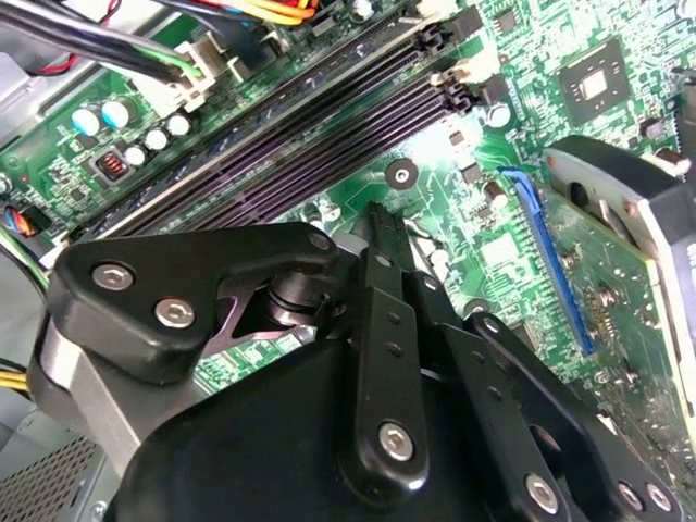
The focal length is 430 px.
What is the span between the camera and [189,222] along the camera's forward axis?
15.6 cm

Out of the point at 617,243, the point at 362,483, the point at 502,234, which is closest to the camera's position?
the point at 362,483

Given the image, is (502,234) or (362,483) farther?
(502,234)

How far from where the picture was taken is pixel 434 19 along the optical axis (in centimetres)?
11.3

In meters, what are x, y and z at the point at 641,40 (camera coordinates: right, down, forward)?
(0.098, -0.072, 0.141)

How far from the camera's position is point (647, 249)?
0.334ft

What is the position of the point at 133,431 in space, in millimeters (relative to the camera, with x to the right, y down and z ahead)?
(-33, 27, 66)

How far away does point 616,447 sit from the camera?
3.58 inches

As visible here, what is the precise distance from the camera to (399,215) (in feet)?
0.534

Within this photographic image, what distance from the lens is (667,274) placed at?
0.100 metres

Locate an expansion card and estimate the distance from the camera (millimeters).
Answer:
(609, 250), 114 millimeters

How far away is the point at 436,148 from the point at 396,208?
0.026 metres

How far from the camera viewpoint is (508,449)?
73 mm

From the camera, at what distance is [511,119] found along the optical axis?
0.151 m

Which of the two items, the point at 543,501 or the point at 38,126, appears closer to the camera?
the point at 543,501

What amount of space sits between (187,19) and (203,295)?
3.66 inches

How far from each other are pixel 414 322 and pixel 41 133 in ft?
0.444
